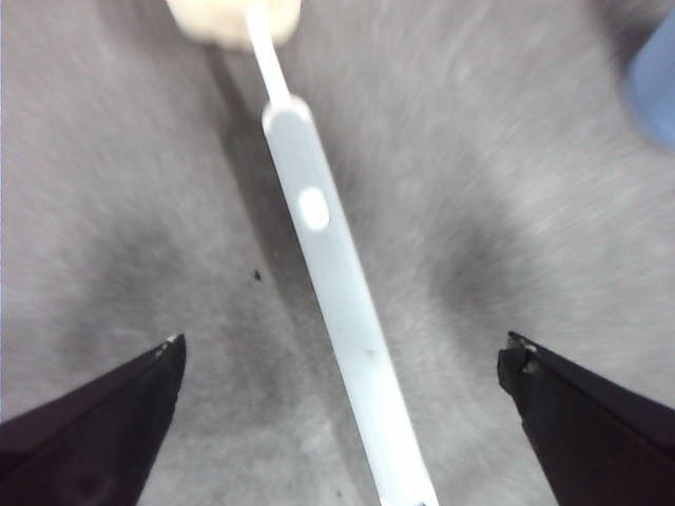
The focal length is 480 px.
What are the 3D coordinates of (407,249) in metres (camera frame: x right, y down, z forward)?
(0.025, -0.002, 0.194)

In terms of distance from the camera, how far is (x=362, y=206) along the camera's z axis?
0.197 meters

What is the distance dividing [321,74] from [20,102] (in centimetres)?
12.7

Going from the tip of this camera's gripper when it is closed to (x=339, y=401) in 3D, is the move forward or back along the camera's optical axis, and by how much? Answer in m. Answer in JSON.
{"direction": "forward", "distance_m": 0.047}

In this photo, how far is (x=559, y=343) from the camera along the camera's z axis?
0.189 m

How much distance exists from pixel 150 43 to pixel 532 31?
16.9cm

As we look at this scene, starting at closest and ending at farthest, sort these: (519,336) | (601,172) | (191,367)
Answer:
(519,336) → (191,367) → (601,172)

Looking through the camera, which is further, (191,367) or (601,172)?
(601,172)

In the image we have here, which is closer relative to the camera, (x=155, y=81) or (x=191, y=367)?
(x=191, y=367)

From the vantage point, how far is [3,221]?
19.1cm

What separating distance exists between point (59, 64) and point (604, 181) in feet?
0.776

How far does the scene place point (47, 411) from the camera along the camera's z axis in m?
0.090

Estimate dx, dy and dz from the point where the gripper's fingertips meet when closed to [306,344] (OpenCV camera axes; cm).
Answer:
(-1.5, 0.8, 5.1)

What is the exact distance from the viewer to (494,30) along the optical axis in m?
0.216

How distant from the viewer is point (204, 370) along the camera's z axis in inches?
7.16

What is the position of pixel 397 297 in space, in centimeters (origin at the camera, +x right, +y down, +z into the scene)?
(2.1, 1.8, 19.0)

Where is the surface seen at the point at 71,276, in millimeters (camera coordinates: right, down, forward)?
(-107, 9, 188)

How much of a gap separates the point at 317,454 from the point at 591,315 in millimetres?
119

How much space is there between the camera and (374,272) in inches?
7.53

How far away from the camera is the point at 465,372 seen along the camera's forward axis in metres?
0.185

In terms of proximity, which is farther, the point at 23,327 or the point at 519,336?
the point at 23,327

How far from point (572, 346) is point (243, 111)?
0.164 m

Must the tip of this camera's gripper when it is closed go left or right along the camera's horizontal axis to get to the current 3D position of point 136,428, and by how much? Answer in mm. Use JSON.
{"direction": "left", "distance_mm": 45}

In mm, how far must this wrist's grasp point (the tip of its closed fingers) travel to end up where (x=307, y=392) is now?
56

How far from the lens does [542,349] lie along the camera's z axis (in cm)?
11.8

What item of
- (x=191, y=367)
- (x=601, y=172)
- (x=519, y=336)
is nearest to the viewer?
(x=519, y=336)

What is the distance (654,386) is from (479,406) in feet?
0.227
